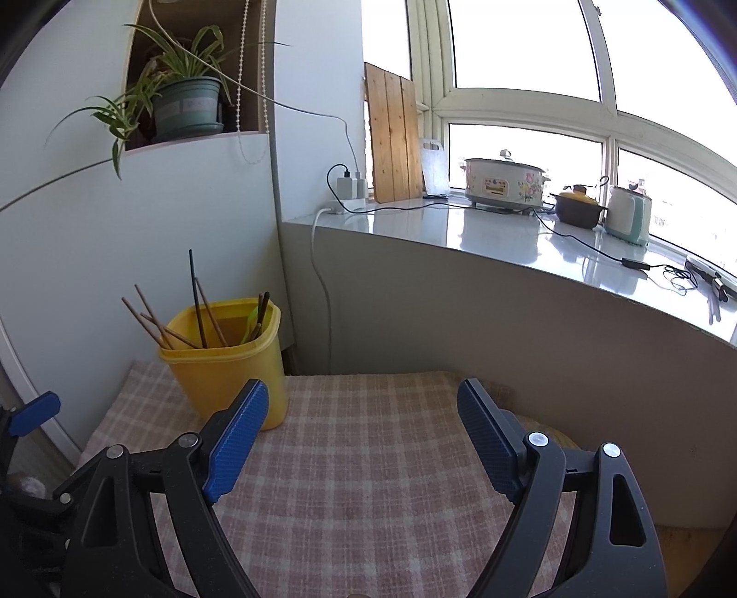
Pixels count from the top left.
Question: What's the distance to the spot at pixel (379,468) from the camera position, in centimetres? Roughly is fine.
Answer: 28

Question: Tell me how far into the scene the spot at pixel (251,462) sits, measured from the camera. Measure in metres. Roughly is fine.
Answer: 0.28

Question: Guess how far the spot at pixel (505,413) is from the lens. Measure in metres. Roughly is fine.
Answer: 0.08

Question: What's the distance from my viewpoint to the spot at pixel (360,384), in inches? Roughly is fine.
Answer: 16

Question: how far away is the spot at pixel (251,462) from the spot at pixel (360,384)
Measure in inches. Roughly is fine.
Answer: 8

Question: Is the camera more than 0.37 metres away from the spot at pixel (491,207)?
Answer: yes

